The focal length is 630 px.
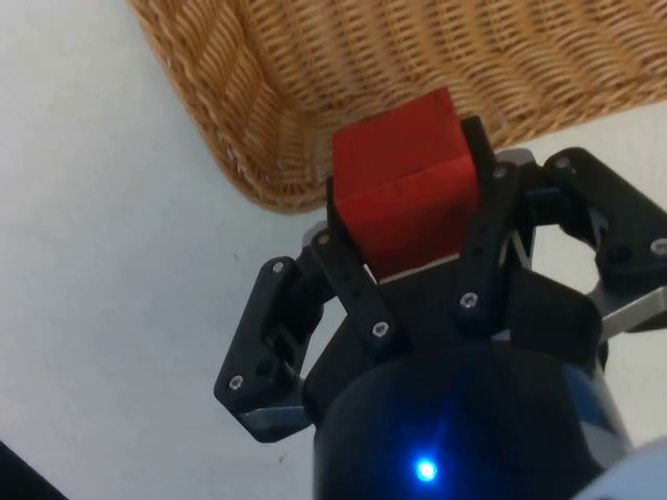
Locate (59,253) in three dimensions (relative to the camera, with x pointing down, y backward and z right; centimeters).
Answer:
(-0.5, -44.7, -19.3)

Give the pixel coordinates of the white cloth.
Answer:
(94,259)

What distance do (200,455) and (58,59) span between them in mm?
389

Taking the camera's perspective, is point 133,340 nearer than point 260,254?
No

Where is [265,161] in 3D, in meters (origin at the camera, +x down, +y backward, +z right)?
(-0.054, -0.344, -0.038)

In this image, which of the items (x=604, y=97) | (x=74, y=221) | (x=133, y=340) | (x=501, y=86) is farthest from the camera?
(x=133, y=340)

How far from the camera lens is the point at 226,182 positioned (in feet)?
1.351

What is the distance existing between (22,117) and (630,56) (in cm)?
34.2

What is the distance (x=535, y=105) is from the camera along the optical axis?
327 mm

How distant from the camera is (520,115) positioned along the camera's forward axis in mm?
327

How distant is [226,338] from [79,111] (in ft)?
0.676

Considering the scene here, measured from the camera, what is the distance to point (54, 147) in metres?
0.394

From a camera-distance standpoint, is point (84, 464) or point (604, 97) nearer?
point (604, 97)

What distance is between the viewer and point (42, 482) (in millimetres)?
635

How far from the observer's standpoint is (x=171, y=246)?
0.445 meters

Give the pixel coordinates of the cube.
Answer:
(404, 175)

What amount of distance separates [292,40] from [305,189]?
8.0 centimetres

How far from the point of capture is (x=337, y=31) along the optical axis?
0.341m

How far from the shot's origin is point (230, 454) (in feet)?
1.992
